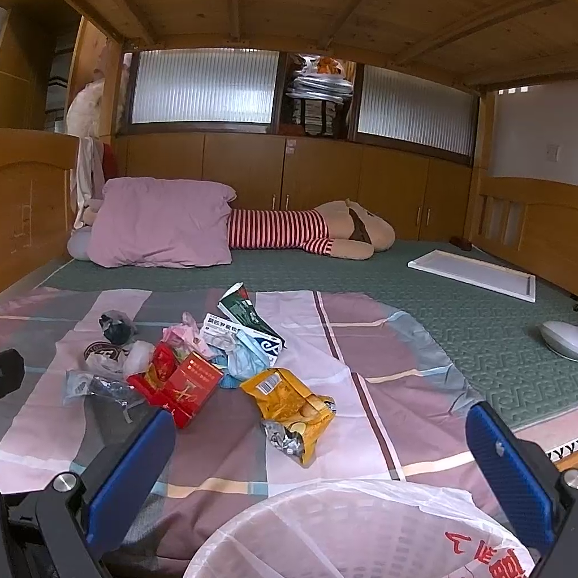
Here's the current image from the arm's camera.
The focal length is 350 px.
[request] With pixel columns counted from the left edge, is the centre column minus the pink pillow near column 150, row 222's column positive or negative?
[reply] positive
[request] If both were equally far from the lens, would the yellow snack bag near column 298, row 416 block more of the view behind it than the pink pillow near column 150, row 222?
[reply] no
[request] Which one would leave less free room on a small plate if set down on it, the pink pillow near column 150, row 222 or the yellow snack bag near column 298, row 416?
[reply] the pink pillow
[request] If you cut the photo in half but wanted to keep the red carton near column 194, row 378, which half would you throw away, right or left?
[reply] right
